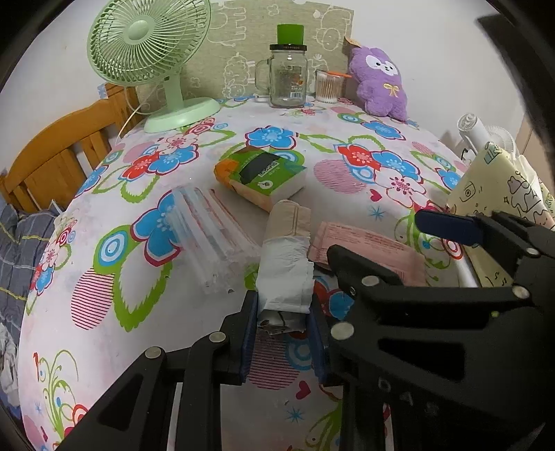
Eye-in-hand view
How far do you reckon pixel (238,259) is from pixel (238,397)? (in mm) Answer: ~87 millimeters
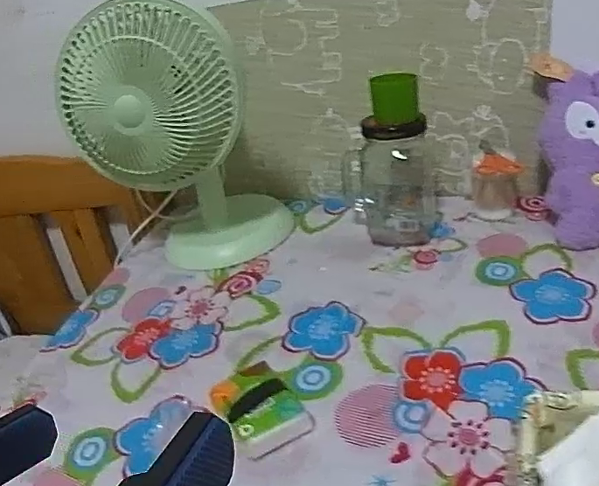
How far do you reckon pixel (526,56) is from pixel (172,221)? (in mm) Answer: ~533 millimeters
